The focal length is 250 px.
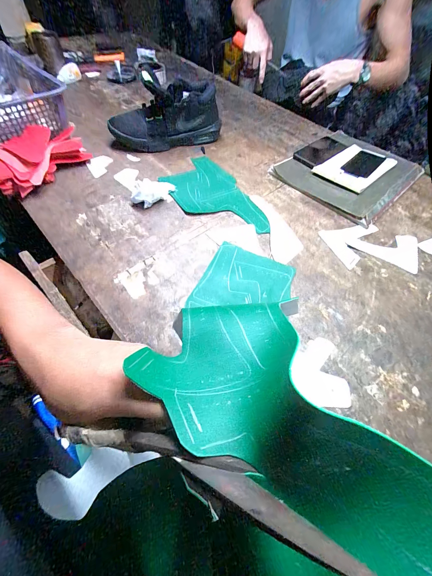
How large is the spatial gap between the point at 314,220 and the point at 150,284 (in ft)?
1.220

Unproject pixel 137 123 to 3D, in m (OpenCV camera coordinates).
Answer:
(-0.199, -0.418, 0.625)

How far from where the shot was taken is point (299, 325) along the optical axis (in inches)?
15.41

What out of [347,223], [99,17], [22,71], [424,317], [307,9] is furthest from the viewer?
[99,17]

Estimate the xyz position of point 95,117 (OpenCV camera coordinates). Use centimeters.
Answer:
(-38.0, -53.5, 77.5)

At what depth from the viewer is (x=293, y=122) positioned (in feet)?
2.459

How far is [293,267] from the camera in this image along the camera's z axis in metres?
0.450

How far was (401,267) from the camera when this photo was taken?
1.534ft

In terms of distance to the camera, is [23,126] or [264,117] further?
[264,117]

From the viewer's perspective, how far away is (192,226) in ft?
1.663

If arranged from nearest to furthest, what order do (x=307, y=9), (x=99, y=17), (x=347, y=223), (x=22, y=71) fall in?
(x=347, y=223), (x=22, y=71), (x=307, y=9), (x=99, y=17)

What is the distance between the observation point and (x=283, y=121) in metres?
0.769

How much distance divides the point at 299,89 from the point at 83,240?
0.852 meters

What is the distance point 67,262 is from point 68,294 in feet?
0.221

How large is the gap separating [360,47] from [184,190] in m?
0.784

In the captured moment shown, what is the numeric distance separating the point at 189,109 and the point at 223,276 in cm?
45.4

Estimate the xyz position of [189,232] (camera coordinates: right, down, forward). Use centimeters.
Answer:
(-5.4, -11.4, 50.1)

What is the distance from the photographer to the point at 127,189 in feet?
1.815

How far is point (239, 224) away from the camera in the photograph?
1.709 feet

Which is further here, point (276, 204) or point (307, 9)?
point (307, 9)

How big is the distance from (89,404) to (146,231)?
372 millimetres

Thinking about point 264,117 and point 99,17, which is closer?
point 264,117

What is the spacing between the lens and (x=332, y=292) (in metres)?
0.428
